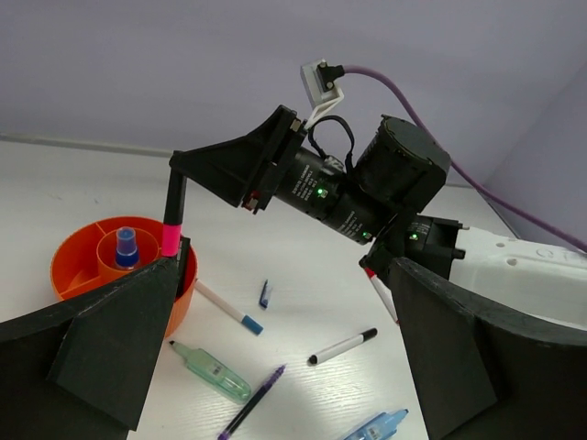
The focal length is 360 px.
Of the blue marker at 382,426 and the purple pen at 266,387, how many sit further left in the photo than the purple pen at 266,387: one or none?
none
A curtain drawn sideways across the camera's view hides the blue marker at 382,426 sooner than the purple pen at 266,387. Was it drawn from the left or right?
right
